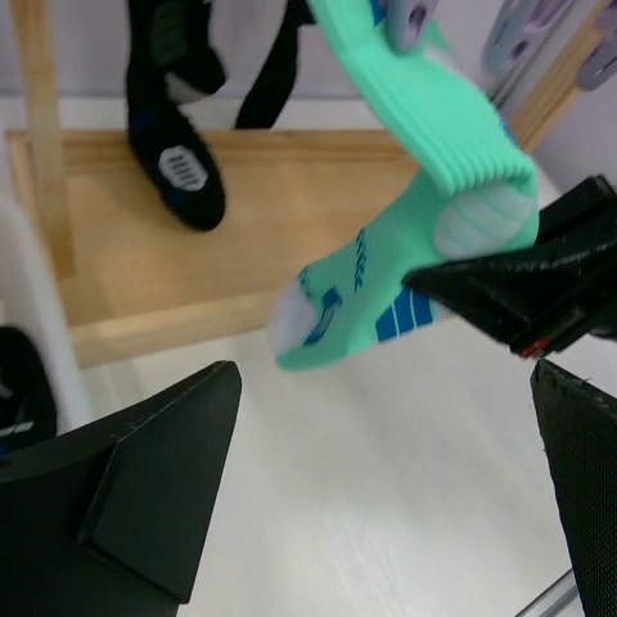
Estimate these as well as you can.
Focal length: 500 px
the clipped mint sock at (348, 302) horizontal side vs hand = left
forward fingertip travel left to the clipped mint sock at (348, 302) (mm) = 122
